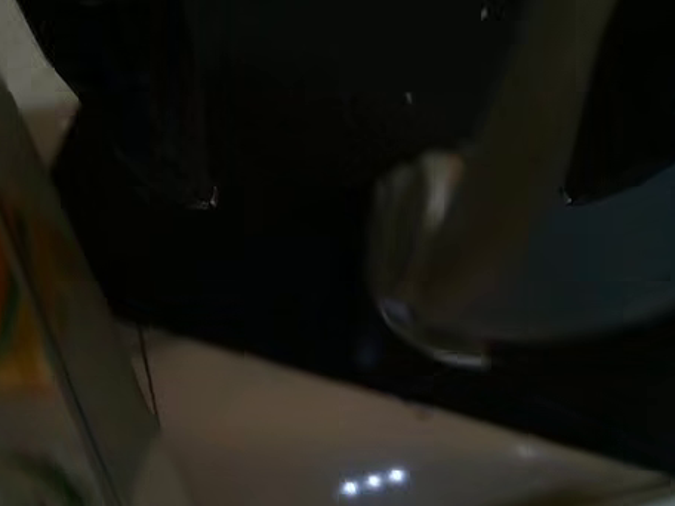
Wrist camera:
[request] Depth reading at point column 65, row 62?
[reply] Roughly 2.9 in
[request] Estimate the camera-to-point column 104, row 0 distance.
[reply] Roughly 2.7 in
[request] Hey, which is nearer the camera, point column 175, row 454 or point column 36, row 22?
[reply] Point column 36, row 22
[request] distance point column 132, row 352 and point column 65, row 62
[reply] Roughly 20.1 in
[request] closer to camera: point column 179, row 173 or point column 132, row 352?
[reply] Point column 179, row 173
